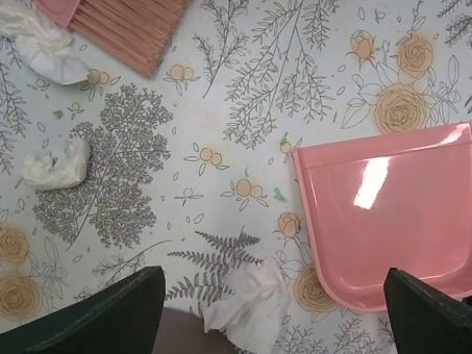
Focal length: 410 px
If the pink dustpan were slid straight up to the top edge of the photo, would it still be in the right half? yes
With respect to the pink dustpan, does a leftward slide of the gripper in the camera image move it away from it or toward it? away from it
